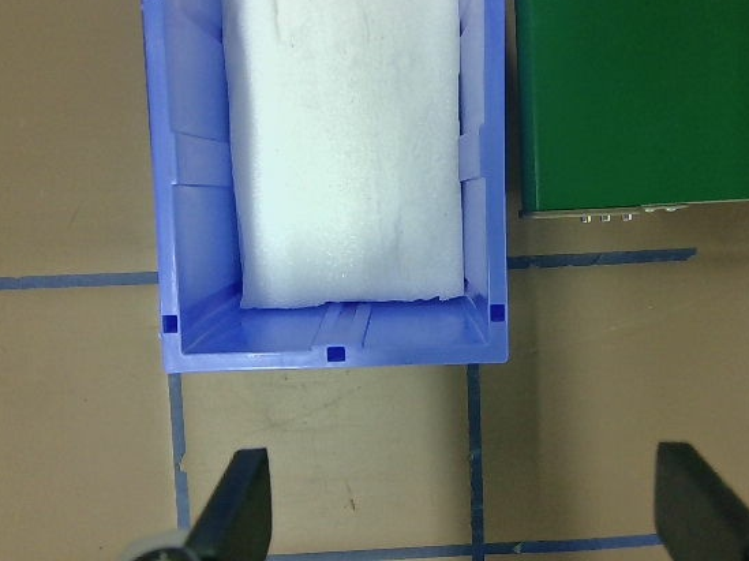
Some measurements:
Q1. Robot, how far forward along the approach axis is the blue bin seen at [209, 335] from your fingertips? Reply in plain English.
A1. Projected onto the approach axis, the distance from the fingertips to the blue bin seen at [209, 335] comes to 242 millimeters.

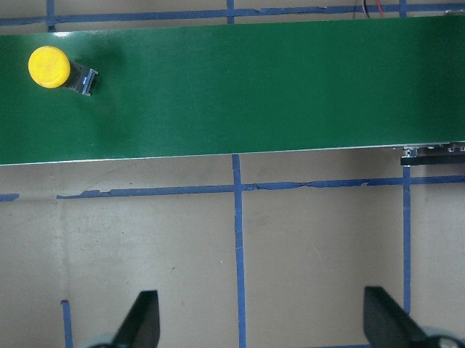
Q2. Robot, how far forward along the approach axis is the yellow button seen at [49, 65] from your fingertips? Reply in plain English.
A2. Projected onto the approach axis, the distance from the fingertips to the yellow button seen at [49, 65] comes to 195 millimeters.

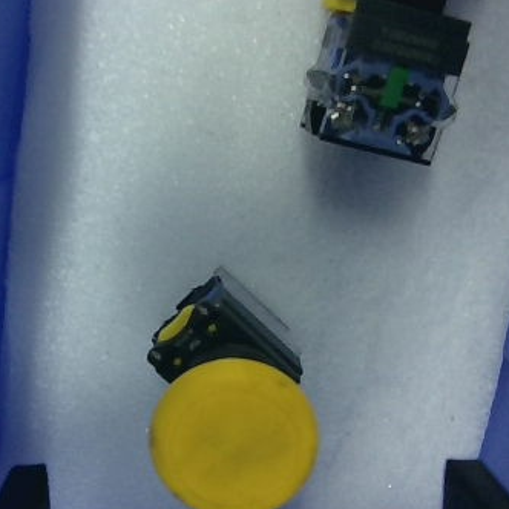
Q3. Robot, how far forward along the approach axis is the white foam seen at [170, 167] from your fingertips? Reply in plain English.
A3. Projected onto the approach axis, the distance from the fingertips to the white foam seen at [170, 167] comes to 72 millimeters.

